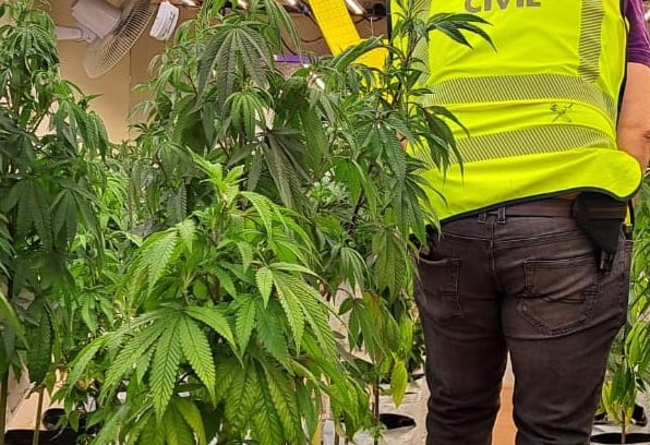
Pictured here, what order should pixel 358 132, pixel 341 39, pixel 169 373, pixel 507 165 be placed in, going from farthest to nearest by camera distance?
pixel 341 39, pixel 507 165, pixel 358 132, pixel 169 373

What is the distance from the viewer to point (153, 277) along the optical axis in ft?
4.30

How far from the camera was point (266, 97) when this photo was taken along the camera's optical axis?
66.4 inches

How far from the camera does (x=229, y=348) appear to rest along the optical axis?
1.36 m

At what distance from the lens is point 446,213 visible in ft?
7.96

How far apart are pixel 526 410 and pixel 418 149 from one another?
0.63m

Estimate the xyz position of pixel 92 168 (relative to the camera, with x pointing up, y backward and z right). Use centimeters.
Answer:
(10, -225, -45)

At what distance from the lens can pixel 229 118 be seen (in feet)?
5.41

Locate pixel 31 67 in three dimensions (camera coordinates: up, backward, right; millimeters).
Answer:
(277, -2137, -529)

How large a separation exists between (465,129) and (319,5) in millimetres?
2511

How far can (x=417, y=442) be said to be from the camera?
4.22 meters

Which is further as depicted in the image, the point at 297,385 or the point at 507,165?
the point at 507,165

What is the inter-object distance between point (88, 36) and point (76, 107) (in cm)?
641

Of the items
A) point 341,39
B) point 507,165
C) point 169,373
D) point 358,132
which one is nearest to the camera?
point 169,373

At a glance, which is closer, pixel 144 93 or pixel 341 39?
pixel 144 93

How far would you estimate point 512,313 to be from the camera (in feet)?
7.83

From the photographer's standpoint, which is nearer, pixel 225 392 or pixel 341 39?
pixel 225 392

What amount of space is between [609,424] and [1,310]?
136 inches

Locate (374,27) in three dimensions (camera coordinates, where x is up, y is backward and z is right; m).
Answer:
(2.25, -13.37, 0.60)

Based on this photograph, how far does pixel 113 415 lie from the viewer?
1427 millimetres

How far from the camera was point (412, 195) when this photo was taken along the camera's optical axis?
2.11 meters

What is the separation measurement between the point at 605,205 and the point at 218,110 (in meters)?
0.97

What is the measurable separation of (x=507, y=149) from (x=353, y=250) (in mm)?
503
